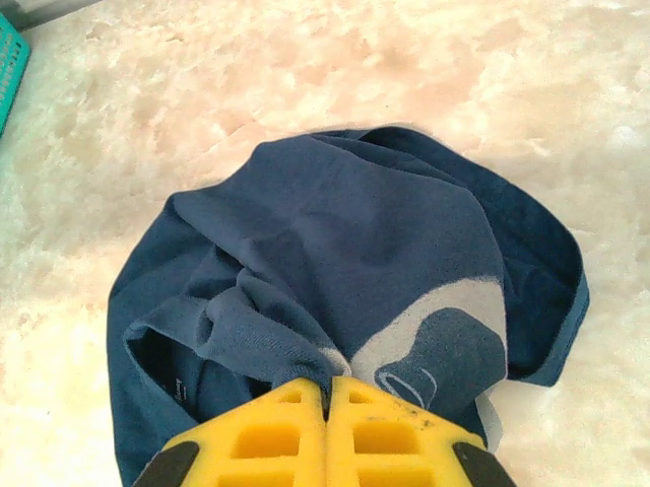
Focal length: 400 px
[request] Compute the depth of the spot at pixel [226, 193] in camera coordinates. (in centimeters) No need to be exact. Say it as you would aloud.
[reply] thirty-one centimetres
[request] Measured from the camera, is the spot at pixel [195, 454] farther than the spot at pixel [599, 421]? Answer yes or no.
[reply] no
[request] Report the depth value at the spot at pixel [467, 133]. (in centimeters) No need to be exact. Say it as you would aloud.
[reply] thirty centimetres
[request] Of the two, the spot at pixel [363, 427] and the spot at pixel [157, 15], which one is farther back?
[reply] the spot at pixel [157, 15]
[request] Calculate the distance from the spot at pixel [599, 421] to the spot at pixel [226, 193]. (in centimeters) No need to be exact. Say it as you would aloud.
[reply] twenty-eight centimetres
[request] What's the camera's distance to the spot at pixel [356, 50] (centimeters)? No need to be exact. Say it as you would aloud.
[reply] thirty-six centimetres
